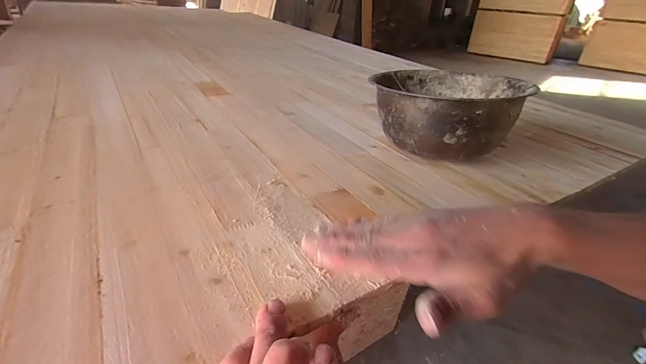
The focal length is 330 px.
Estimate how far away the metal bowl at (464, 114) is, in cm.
51.3
